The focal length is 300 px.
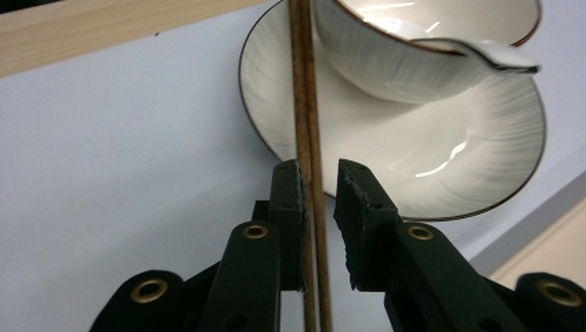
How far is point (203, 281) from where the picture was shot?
64 millimetres

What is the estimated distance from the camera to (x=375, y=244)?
74 mm

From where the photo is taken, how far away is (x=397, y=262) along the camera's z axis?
69mm

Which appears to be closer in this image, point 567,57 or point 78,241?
point 78,241

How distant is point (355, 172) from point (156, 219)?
0.12 m

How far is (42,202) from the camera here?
159 mm

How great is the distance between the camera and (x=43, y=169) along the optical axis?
0.546ft

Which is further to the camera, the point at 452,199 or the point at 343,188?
the point at 452,199

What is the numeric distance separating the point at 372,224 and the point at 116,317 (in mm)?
56

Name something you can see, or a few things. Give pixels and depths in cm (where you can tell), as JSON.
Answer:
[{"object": "white spoon", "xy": [498, 51], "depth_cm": 10.5}, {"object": "chopsticks", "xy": [304, 104]}]

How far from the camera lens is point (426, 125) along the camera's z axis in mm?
192

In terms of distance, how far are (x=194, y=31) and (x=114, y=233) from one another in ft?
0.50

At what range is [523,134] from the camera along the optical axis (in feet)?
0.57

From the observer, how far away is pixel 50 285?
14.2 centimetres

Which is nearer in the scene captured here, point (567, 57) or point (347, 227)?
point (347, 227)

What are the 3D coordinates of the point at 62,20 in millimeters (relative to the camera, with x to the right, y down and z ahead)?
(-189, -120, 245)

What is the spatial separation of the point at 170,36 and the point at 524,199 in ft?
0.86

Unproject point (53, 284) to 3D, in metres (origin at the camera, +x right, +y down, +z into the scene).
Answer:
(-0.115, 0.056, 0.142)
